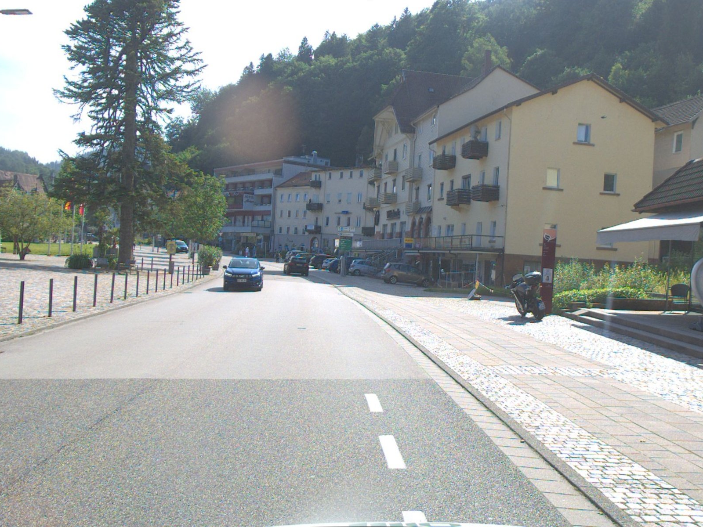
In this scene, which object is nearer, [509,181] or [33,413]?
[33,413]

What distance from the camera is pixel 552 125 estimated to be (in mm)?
49287

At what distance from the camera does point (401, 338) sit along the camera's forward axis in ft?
47.8

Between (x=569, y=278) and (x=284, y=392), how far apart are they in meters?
26.1

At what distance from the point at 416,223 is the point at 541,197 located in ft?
73.5

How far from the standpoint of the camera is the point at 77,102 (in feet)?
132

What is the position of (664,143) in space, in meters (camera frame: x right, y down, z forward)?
(25.71, -9.39, 57.78)

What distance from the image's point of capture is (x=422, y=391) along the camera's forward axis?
27.9 ft

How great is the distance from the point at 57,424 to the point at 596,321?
15.0m

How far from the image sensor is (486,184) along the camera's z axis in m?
52.5

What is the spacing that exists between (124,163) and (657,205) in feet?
106

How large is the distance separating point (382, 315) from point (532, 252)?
30.5m

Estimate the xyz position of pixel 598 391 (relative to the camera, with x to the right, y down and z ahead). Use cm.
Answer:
(316, 156, 901)

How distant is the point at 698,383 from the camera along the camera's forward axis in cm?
997

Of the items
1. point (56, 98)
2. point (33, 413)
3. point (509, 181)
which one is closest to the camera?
point (33, 413)

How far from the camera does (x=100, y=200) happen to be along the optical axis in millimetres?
40723

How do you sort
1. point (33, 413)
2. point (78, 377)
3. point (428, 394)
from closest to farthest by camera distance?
point (33, 413)
point (428, 394)
point (78, 377)

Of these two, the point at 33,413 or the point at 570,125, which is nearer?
the point at 33,413

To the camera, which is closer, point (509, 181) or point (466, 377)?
point (466, 377)

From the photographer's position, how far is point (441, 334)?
15.6m

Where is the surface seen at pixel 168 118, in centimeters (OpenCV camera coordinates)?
(-1086, -821, 4243)

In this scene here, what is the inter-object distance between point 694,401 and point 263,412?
17.1 feet

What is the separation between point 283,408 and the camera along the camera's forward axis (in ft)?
24.7
